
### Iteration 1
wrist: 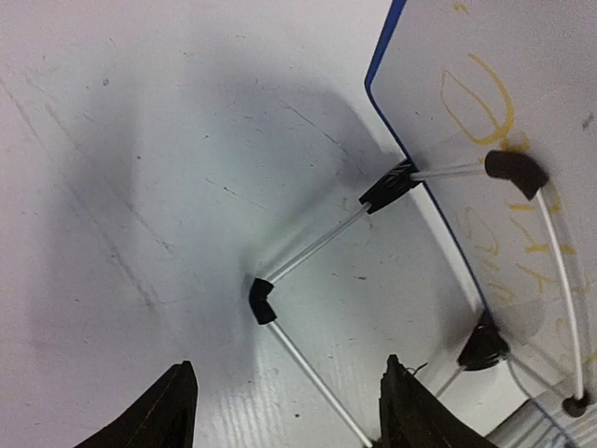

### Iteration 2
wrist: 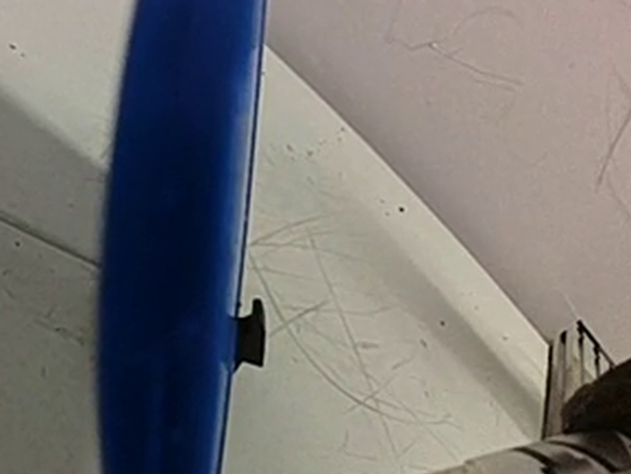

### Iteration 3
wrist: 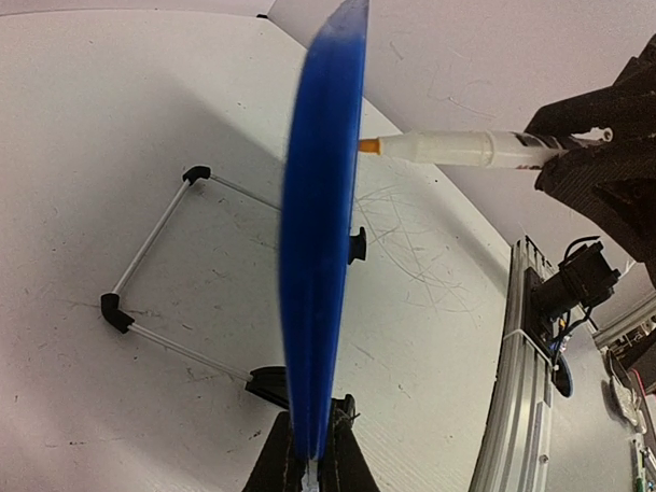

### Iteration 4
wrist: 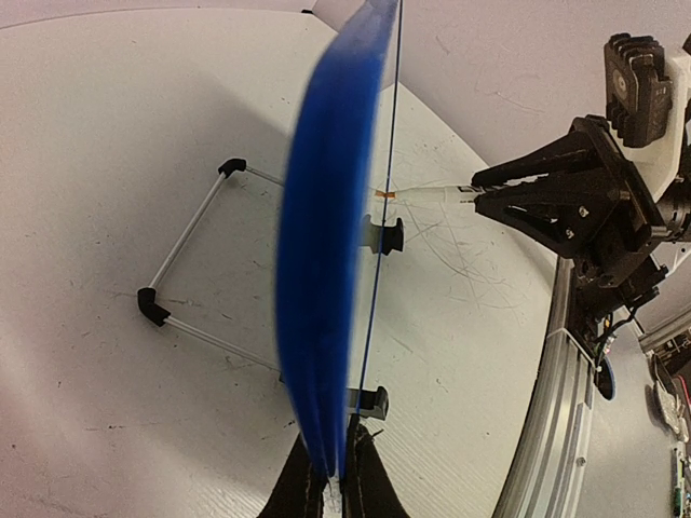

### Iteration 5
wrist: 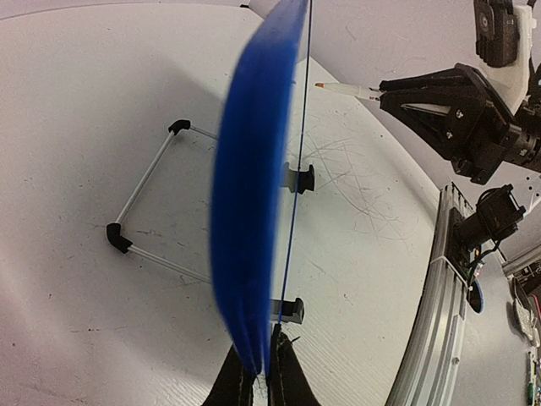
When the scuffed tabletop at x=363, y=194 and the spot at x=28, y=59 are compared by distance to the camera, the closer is the spot at x=28, y=59.
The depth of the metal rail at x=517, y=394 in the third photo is 365 mm.
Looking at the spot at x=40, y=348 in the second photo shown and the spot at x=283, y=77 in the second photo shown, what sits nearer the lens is the spot at x=40, y=348 in the second photo shown.
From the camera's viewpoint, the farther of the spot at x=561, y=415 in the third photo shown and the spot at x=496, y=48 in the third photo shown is the spot at x=496, y=48 in the third photo shown.
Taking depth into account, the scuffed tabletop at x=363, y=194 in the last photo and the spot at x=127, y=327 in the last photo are 355 mm apart.
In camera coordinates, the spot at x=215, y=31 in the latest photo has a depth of 490 mm.
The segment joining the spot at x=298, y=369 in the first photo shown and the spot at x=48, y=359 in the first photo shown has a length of 145 mm.
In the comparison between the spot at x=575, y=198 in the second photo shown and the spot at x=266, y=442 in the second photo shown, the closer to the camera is the spot at x=266, y=442 in the second photo shown.
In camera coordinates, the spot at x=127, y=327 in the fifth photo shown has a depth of 172 mm.
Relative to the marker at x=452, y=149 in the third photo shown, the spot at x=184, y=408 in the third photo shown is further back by 101 mm.
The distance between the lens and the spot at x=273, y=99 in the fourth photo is 402 mm.
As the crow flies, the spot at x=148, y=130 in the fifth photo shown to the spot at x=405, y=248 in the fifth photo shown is 382 mm.
